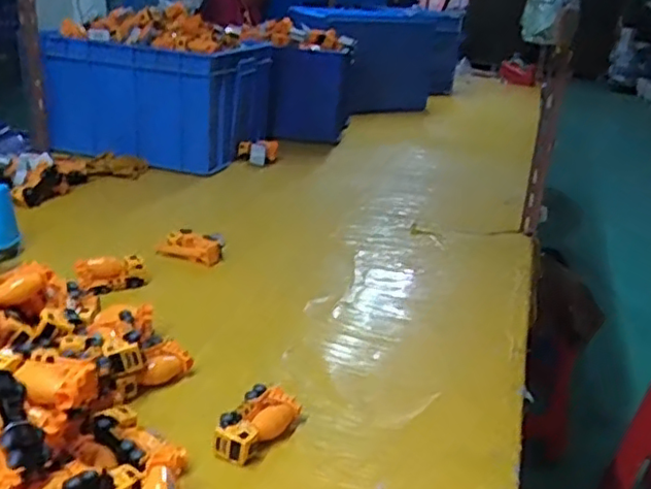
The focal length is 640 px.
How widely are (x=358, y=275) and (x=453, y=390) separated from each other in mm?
352

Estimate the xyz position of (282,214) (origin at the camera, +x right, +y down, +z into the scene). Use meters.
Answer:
(-0.093, -0.066, 1.398)

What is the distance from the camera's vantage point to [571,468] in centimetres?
170.1

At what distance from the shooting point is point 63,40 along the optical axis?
5.376ft

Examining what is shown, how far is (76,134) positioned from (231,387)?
3.634 ft

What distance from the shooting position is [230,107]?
1669 mm

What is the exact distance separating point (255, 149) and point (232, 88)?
18.7 centimetres

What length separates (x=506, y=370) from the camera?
880mm

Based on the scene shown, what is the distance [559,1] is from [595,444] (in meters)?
1.18

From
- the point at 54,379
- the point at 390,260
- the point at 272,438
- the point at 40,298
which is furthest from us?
the point at 390,260

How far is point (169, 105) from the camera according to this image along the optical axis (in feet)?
5.16

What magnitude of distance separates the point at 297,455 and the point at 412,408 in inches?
6.63

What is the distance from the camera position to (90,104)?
5.350 feet

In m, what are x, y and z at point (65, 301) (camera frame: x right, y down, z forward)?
(-0.345, 0.076, 0.846)

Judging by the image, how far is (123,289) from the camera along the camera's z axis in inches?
39.84

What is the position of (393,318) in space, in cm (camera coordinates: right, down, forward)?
(10.6, 11.4, 99.0)

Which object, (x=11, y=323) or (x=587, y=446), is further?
(x=587, y=446)

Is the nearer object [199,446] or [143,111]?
[199,446]

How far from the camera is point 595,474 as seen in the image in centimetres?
167.1

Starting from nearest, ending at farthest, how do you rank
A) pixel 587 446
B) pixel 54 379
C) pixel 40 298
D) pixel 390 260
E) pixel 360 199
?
1. pixel 54 379
2. pixel 40 298
3. pixel 390 260
4. pixel 360 199
5. pixel 587 446

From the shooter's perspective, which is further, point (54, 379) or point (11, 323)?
point (11, 323)

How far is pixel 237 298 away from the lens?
1013 millimetres

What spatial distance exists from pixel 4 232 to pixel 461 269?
795mm
